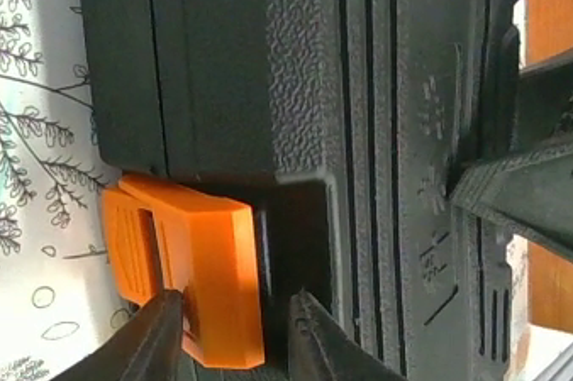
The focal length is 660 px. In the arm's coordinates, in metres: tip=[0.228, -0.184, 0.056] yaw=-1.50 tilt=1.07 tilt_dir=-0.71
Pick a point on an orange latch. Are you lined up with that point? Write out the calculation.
Orange latch: pixel (178, 237)
Where the gripper would land if lowered straight down: (232, 302)
Error right in the image ≈ -0.011 m
Error up in the image ≈ 0.016 m
Image right, in the arm's axes = (cos(yaw), sin(yaw)) = (cos(-1.50), sin(-1.50)) = (0.071, -0.997)
Image up, in the arm's axes = (-sin(yaw), cos(yaw)) = (0.997, 0.071)
Move = error right × image right + error up × image up = -0.011 × (0.071, -0.997) + 0.016 × (0.997, 0.071) = (0.015, 0.012) m
New position = tip + move = (0.228, -0.184) + (0.015, 0.012) = (0.243, -0.172) m
Length of the move = √(0.015² + 0.012²) = 0.019 m
Lined up (within 0.02 m)? 0.019 < 0.02, so yes
